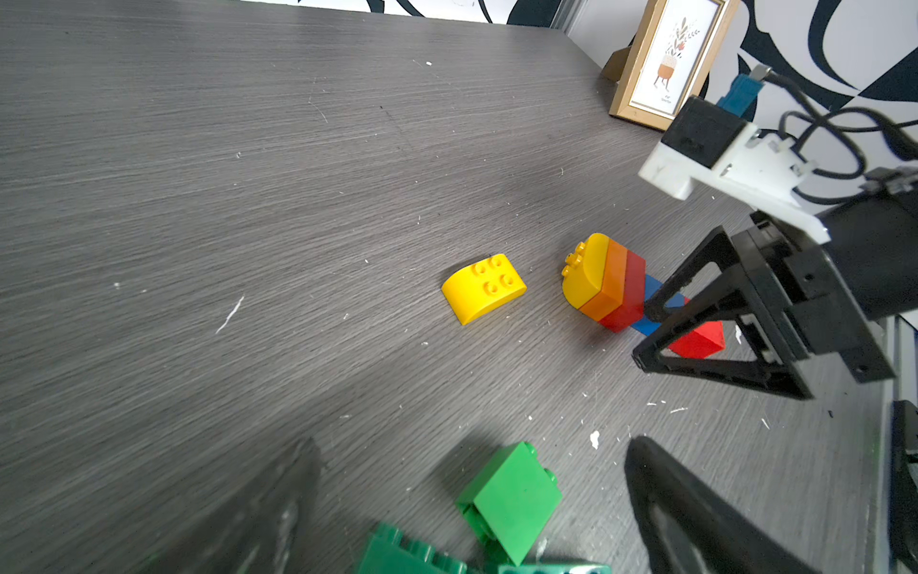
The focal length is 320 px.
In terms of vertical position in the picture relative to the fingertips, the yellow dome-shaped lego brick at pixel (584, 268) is further up.
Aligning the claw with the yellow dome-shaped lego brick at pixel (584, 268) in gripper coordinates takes 9.3 centimetres to the right and 2.2 centimetres down.
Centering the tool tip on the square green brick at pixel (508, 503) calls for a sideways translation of 1.9 centimetres to the right.
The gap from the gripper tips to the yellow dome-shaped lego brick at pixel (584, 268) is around 19.4 centimetres.
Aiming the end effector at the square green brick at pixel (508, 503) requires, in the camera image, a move down.
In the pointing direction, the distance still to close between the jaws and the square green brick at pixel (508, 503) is 2.8 centimetres.
